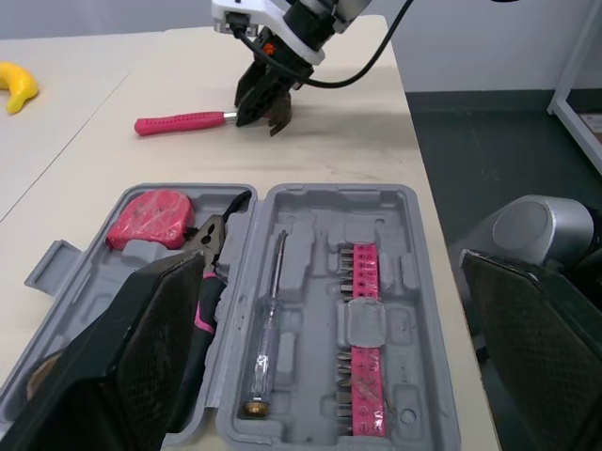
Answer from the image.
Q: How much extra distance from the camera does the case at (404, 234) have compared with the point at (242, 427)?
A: 0.092 metres.
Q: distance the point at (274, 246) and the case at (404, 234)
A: 0.098 metres.
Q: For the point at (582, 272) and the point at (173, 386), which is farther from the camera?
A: The point at (582, 272).
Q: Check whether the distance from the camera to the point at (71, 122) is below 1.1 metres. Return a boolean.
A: True
